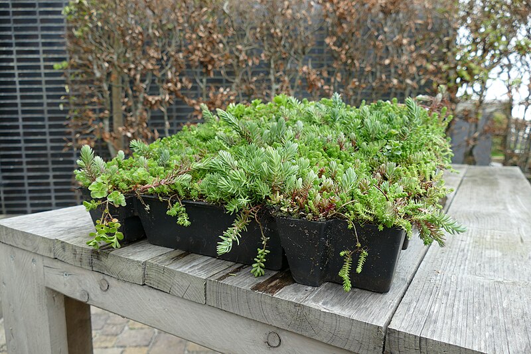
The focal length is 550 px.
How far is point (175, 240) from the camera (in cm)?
93.5
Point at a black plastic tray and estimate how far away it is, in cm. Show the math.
Location: (208, 231)
Endpoints: (138, 214), (283, 251)
Size in pixels = √((283 - 138)² + (251 - 214)²) = 150 px
Physical size ≈ 24.4 cm
Distance = focal length × physical size / size in pixels = 550 × 24.4 / 150 = 89.5 cm
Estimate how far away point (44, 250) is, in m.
1.01
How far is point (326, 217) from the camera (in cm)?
76.9
